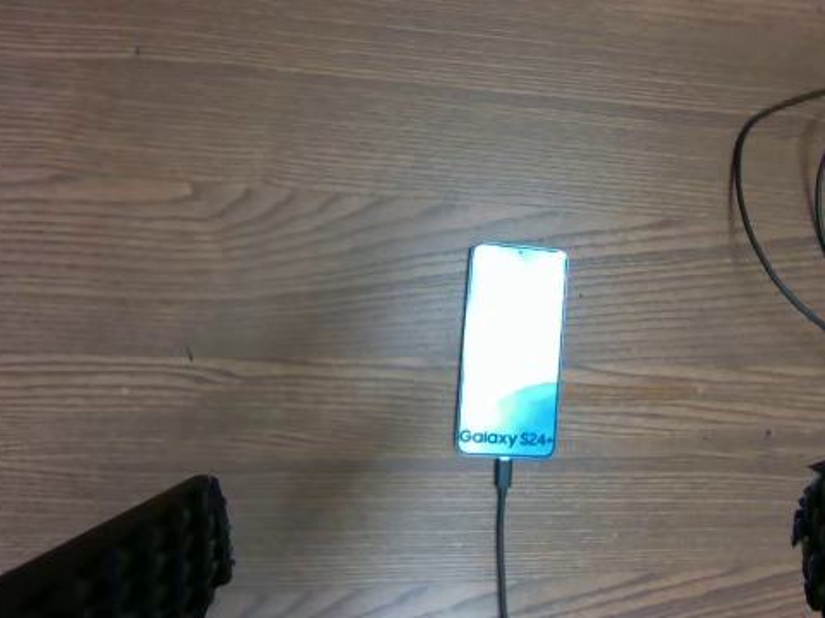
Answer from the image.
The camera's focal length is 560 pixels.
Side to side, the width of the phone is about 3 in.
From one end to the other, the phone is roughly 6 in.
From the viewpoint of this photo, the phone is 16 in away.
